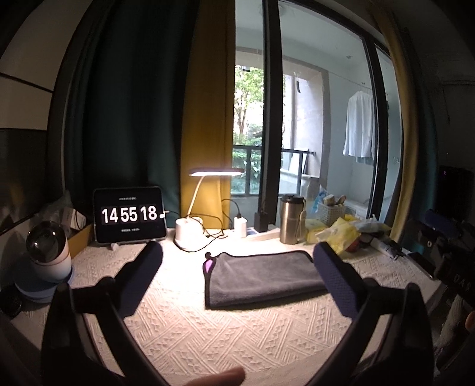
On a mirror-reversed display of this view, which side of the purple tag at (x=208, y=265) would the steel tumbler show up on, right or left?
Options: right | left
left
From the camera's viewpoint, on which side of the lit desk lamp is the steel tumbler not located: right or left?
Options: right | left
left
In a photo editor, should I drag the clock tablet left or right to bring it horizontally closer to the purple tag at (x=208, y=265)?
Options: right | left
right
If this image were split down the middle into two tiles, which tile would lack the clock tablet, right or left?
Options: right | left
right
